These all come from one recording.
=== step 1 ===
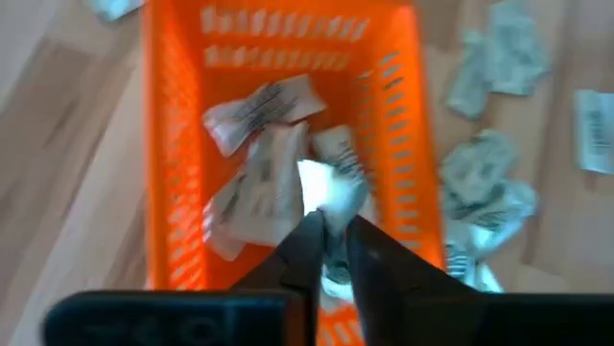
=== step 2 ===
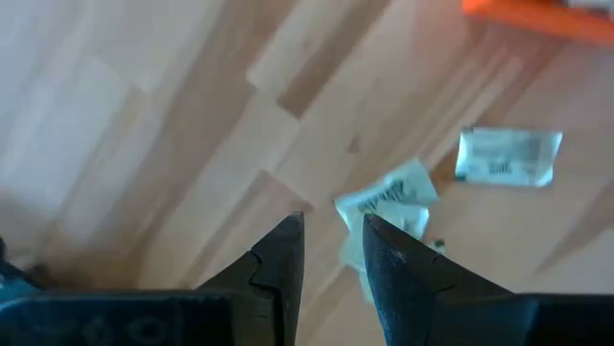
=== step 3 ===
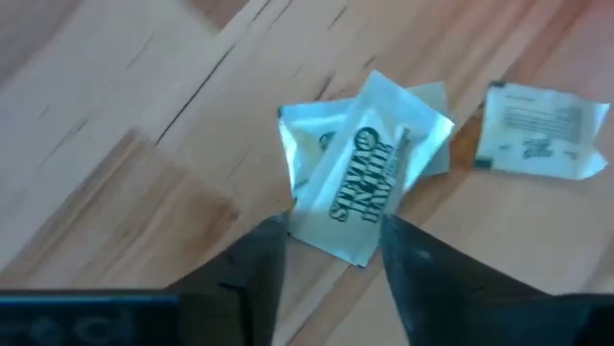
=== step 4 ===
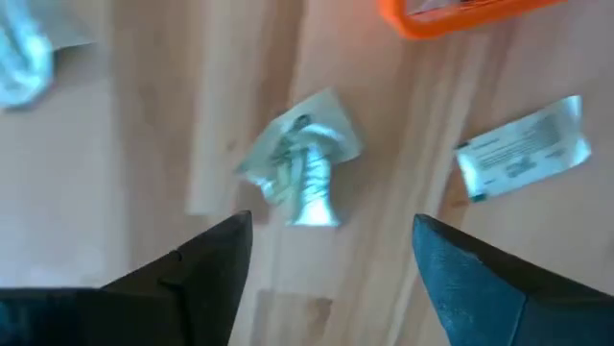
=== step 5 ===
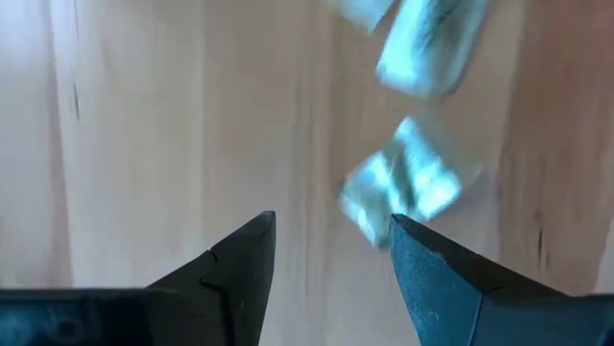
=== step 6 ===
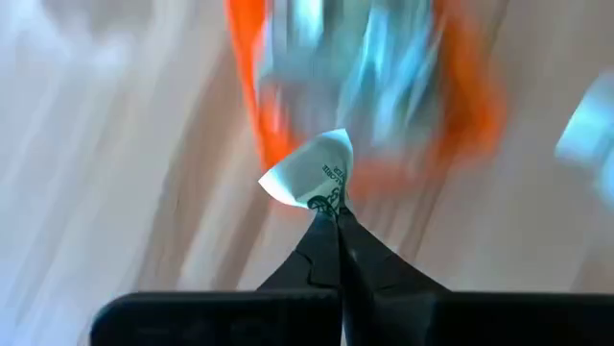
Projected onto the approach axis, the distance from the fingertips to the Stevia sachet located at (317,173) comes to 11 mm.
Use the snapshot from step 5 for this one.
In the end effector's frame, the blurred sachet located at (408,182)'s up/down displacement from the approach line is 6 mm up.
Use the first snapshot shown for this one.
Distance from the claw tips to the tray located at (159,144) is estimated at 69 mm.
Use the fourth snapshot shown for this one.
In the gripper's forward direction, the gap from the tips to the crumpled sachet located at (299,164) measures 55 mm.
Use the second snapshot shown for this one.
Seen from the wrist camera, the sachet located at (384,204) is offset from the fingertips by 39 mm to the right.
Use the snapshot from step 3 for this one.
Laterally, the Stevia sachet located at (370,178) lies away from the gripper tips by 11 mm to the right.
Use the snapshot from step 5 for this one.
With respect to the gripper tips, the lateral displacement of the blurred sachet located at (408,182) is 33 mm to the right.
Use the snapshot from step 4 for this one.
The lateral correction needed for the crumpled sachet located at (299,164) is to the left.
